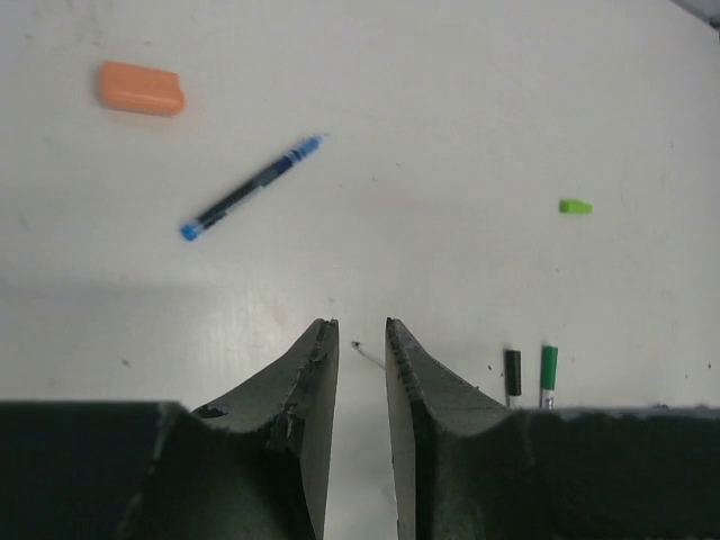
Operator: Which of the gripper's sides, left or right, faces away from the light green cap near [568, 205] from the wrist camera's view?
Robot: Left.
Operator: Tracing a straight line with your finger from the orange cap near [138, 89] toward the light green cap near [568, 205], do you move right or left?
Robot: Right.
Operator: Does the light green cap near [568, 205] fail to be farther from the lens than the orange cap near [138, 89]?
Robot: No.
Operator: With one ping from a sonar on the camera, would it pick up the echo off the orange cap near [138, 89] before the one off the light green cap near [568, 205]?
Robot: Yes.
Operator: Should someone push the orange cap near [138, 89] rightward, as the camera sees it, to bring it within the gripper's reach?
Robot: Yes.
